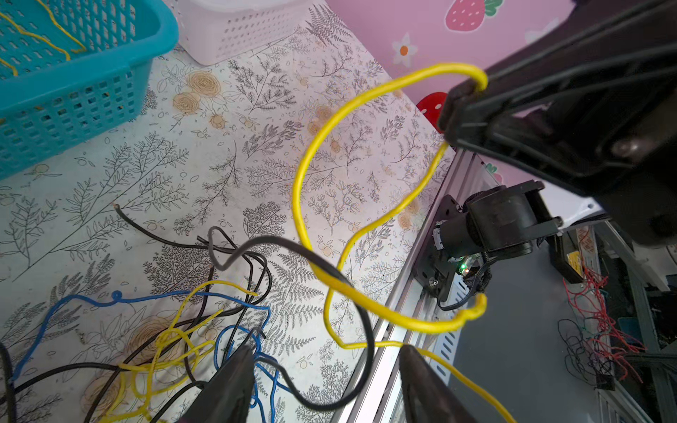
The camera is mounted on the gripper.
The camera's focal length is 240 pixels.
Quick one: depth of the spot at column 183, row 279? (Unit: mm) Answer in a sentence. The spot at column 183, row 279 sits 231 mm from the camera.
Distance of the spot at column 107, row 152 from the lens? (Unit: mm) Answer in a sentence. The spot at column 107, row 152 is at a depth of 236 mm.
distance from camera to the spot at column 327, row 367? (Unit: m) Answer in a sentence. The estimated depth of the spot at column 327, row 367 from the camera is 0.265 m.
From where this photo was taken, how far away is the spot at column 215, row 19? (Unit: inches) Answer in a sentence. From the viewpoint of this photo, the spot at column 215, row 19 is 9.6 in away.
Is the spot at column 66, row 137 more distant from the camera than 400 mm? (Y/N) N.
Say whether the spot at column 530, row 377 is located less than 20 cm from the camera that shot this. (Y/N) N.
